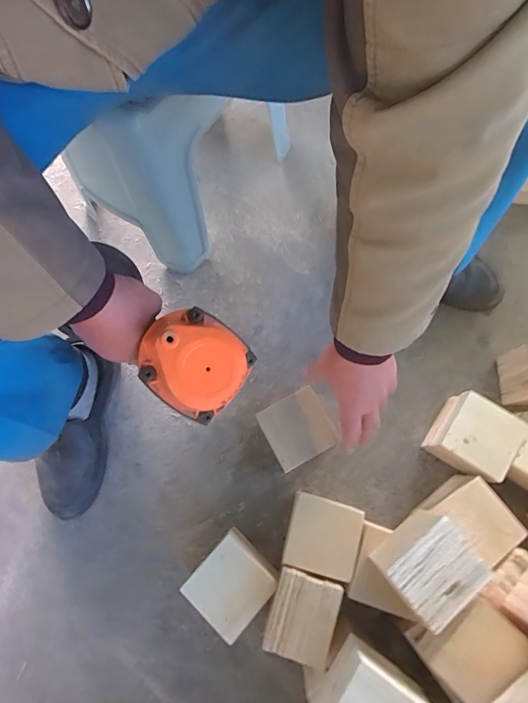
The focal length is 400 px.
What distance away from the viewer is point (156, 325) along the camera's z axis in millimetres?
418

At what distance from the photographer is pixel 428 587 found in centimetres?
43.9

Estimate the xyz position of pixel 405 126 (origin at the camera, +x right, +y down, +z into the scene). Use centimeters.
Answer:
(8.1, -12.8, 22.6)

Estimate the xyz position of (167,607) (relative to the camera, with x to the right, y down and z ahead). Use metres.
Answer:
(-0.141, 0.373, 0.578)

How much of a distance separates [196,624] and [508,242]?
32.41 inches

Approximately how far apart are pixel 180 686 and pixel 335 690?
257 millimetres

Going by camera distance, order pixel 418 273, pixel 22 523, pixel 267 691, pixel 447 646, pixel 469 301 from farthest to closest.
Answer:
1. pixel 469 301
2. pixel 22 523
3. pixel 267 691
4. pixel 447 646
5. pixel 418 273

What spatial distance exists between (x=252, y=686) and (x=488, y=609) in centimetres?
33.8

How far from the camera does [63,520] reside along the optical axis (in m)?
0.598

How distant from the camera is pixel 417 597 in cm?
43.5

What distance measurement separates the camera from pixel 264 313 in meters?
0.699

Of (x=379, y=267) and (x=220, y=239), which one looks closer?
(x=379, y=267)

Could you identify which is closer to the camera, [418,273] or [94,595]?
[418,273]

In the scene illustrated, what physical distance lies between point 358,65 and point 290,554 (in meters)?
0.533

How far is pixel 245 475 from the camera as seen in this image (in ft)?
2.066

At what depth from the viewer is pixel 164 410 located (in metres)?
0.652

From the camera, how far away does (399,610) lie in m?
0.509

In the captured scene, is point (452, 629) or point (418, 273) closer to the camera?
point (418, 273)

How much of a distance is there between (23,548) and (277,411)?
0.435 m

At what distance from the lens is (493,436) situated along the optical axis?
1.858ft

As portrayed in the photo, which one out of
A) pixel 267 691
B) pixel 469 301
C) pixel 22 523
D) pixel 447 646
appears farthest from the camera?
pixel 469 301

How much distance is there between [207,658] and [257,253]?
0.638 meters

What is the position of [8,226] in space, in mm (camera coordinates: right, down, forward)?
(-187, -92, 292)
